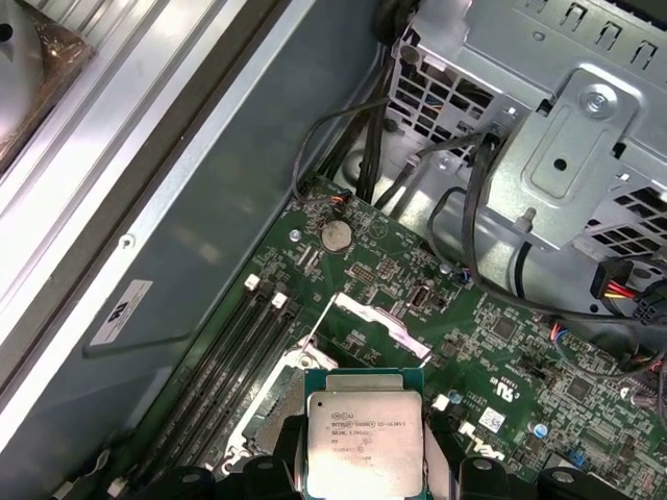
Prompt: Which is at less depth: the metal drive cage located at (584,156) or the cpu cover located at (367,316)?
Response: the metal drive cage

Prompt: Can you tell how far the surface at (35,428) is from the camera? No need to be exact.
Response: 6 inches

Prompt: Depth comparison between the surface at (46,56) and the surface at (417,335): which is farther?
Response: the surface at (46,56)

